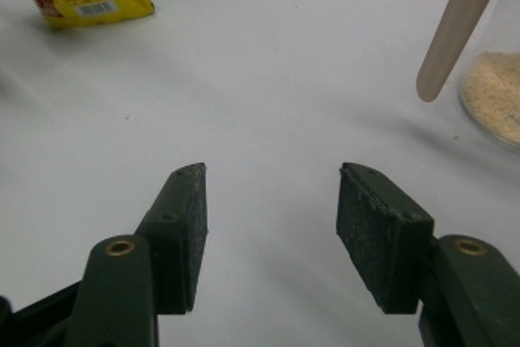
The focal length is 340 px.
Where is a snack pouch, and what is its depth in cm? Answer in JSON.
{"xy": [73, 6], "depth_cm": 26.6}
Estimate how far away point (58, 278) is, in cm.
17.1
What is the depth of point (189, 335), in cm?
14.5
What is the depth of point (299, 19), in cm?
25.2
